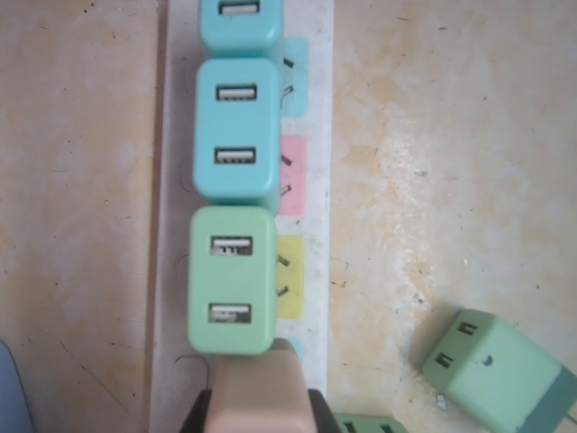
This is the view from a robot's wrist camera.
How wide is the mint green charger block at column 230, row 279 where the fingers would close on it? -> 2.5 centimeters wide.
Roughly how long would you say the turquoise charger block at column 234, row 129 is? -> close to 4.1 centimeters
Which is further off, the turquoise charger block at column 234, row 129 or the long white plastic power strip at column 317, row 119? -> I think the long white plastic power strip.
